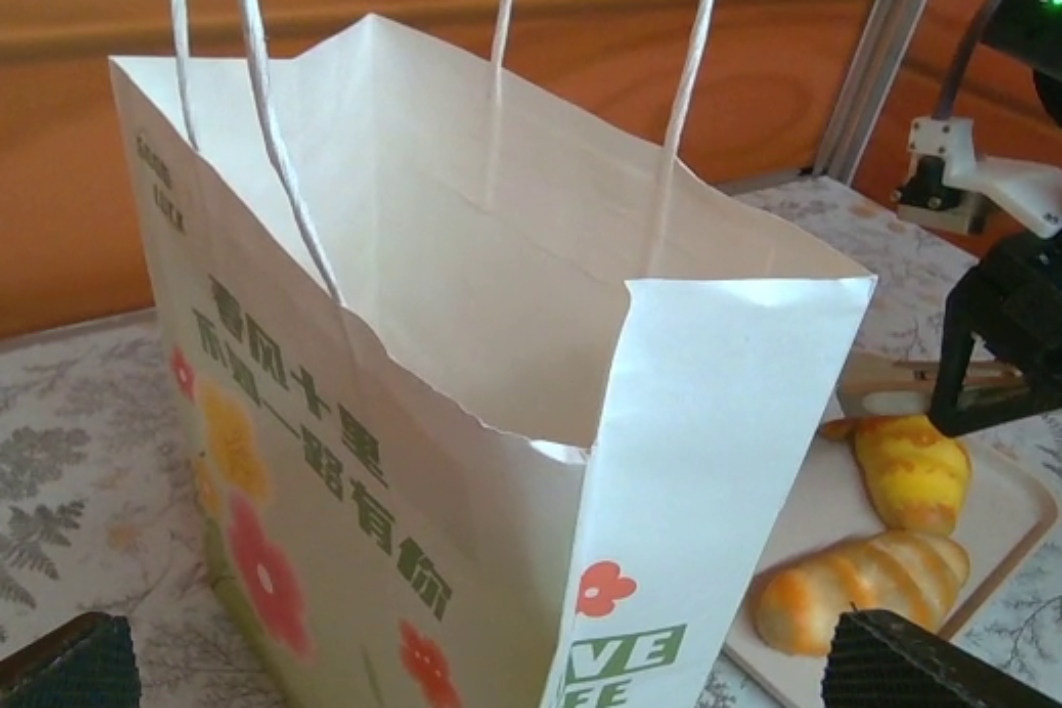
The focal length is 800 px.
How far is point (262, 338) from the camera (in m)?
0.212
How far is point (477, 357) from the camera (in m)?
0.322
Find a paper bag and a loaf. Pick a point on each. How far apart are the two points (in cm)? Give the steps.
Paper bag: at (496, 455), depth ≈ 13.9 cm
Loaf: at (909, 573), depth ≈ 40.3 cm
Offset in the image plane ≈ 23.6 cm
Depth offset = 40.3 − 13.9 = 26.4 cm
Distance = √(offset in the image plane² + depth offset²) = √(23.6² + 26.4²) = 35.4 cm
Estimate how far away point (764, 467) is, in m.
0.209
